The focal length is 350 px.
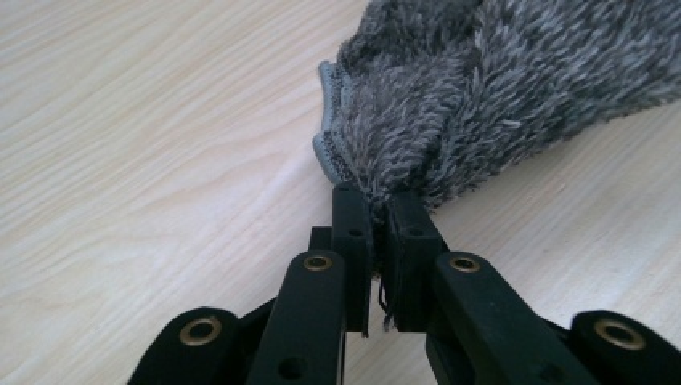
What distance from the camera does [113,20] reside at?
0.717 feet

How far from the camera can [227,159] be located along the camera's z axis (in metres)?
0.165

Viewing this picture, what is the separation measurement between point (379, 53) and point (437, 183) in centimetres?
6.9

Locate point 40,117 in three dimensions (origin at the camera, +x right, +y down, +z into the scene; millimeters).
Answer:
(-162, -40, 186)

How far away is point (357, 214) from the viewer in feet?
0.286

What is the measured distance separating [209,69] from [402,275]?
0.169 meters

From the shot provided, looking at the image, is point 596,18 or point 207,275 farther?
point 207,275

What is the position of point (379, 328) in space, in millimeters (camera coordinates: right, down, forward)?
(14, 50, 128)

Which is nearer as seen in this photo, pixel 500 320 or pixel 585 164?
pixel 500 320

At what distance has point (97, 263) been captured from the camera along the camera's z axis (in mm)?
147

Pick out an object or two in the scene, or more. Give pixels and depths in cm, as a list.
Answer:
- cloth (448, 103): 10.1 cm

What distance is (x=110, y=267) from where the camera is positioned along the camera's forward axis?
0.146 m

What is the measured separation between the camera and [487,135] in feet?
0.328

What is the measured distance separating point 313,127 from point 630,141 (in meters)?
0.142

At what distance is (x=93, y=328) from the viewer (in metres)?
0.136

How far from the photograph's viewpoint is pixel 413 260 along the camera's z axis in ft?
0.247

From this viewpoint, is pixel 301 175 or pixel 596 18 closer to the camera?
pixel 596 18

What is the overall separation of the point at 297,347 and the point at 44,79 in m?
0.239
